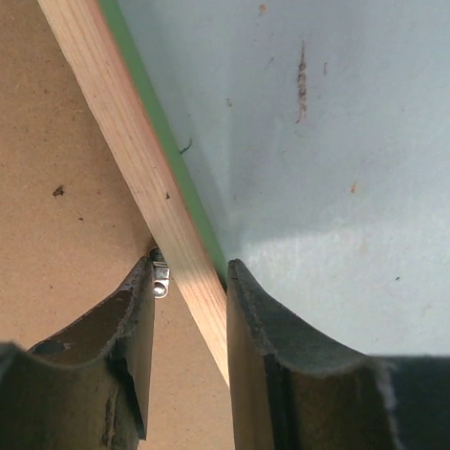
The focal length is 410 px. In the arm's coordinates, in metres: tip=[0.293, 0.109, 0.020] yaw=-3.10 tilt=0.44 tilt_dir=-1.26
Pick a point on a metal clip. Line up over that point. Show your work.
Metal clip: at (160, 266)
Spot straight below the gripper: (194, 251)
Offset right in the picture ~ -0.011 m
Offset up in the picture ~ 0.002 m
Picture right, in the arm's axes = (cos(yaw), sin(yaw)) = (cos(-3.10), sin(-3.10)) = (-0.999, -0.042)
Picture up, in the arm's axes = (-sin(yaw), cos(yaw)) = (0.042, -0.999)
Move = offset right * picture right + offset up * picture up = -0.011 * (-0.999, -0.042) + 0.002 * (0.042, -0.999) = (0.011, -0.002) m
Target = tip + move = (0.293, 0.109) + (0.011, -0.002) = (0.304, 0.107) m
Distance to move = sqrt(0.011**2 + (-0.002)**2) = 0.011 m
Lined up to begin with (within 0.02 m)? 0.011 < 0.02, so yes
